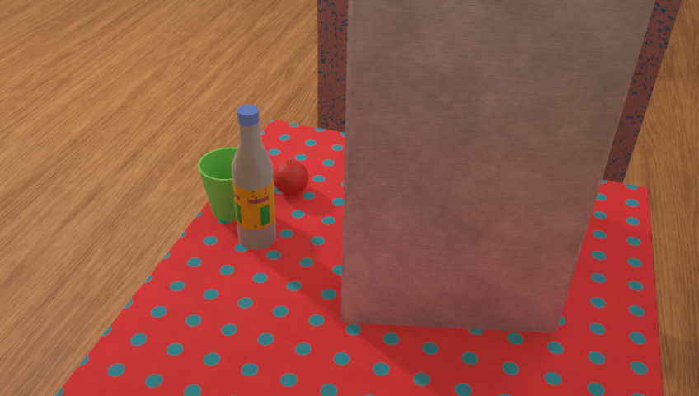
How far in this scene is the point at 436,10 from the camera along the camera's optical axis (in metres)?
0.680

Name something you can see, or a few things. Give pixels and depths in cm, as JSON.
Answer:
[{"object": "bottle", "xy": [253, 184], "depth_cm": 99.6}]

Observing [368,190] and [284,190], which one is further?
[284,190]

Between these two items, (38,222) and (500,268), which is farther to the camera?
(38,222)

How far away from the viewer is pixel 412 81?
0.728 m

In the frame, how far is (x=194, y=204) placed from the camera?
86.26 inches

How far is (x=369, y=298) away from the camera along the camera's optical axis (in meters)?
0.924

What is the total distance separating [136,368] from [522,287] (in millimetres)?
509

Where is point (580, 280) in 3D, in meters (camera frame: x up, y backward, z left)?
(-0.123, -1.034, -0.347)

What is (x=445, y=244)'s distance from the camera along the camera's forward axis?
0.861 m

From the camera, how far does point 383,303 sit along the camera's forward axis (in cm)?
92.8

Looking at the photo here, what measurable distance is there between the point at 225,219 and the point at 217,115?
5.183ft

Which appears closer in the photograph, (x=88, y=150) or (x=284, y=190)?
(x=284, y=190)

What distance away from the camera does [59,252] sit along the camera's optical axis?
6.538ft

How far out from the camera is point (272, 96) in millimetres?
2766

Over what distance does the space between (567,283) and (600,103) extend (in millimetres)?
264

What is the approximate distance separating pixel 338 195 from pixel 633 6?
62.5 cm

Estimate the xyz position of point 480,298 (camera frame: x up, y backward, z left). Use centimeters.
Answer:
(-13.3, -91.4, -17.4)
